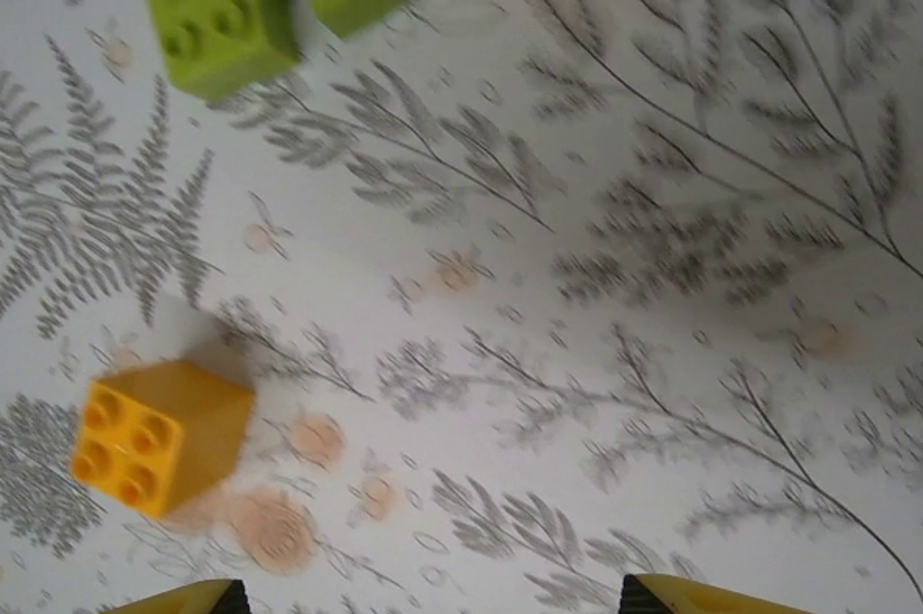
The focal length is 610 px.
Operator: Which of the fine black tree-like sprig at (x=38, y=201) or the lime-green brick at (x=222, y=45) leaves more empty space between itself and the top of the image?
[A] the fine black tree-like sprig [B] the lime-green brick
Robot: [A]
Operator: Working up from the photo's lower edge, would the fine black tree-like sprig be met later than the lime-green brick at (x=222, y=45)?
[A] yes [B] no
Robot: [B]
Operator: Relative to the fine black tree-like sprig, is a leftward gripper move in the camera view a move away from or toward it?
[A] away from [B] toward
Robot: [B]
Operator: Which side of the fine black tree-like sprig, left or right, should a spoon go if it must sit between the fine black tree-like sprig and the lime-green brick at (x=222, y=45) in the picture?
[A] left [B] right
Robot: [B]
